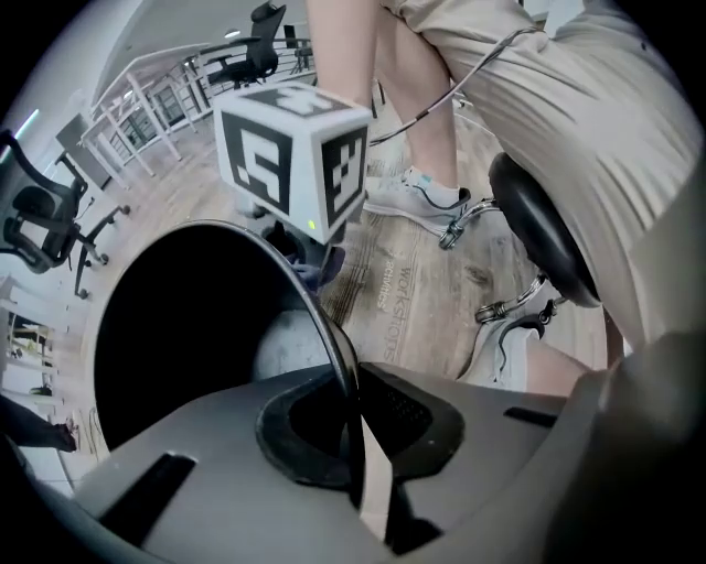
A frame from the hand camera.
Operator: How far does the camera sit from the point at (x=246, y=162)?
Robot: Roughly 7.1cm.
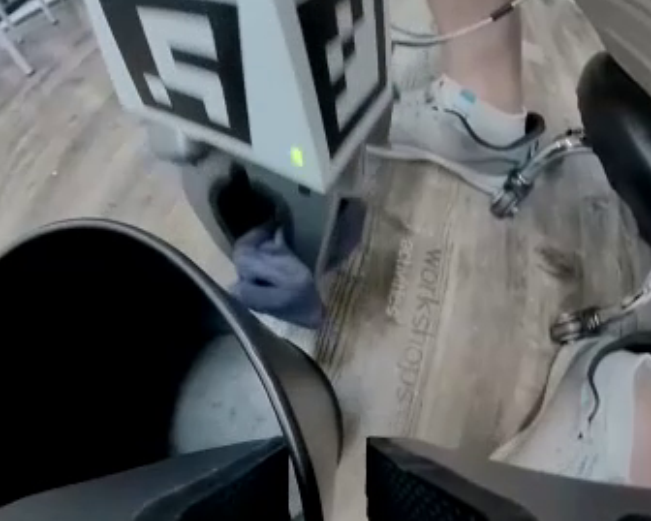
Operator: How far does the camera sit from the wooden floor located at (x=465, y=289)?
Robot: Roughly 33.1cm.
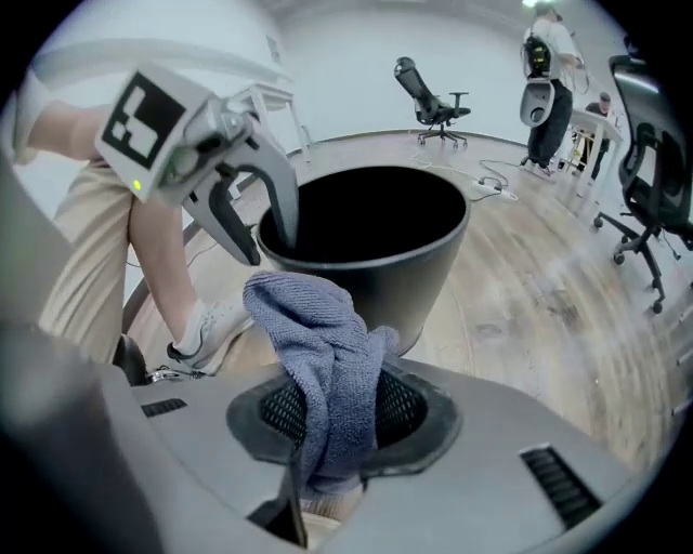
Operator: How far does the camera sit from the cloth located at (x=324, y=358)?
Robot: Roughly 7.4cm.
